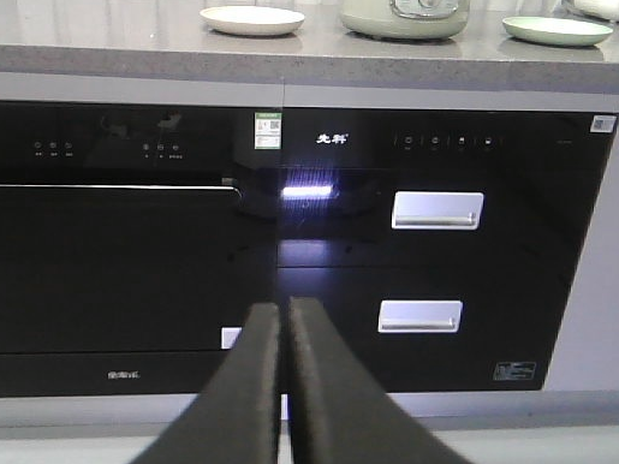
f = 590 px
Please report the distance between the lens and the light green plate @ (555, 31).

118.6 centimeters

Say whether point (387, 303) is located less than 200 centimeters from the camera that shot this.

yep

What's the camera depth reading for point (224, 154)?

100.6 centimeters

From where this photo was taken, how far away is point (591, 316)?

131.0 centimeters

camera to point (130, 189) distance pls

100.0 centimeters

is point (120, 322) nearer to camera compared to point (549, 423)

yep

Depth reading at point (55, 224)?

102.1 centimeters

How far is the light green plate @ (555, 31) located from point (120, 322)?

102.2 centimeters

